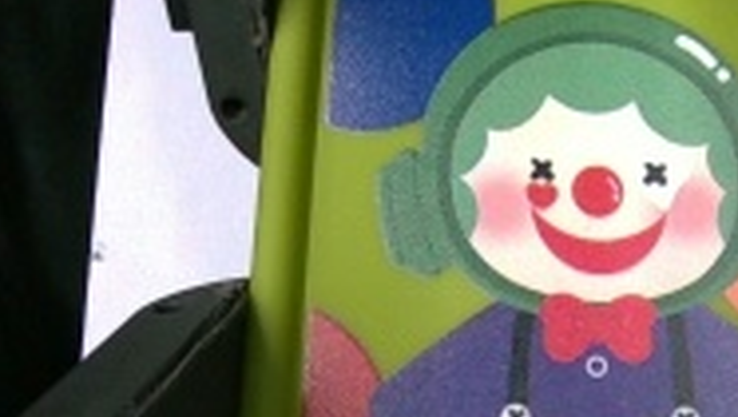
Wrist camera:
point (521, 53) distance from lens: 8 cm
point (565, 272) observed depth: 8 cm
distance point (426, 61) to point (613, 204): 2 cm
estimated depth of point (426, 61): 9 cm
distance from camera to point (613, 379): 7 cm
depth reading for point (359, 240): 8 cm
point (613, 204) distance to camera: 8 cm
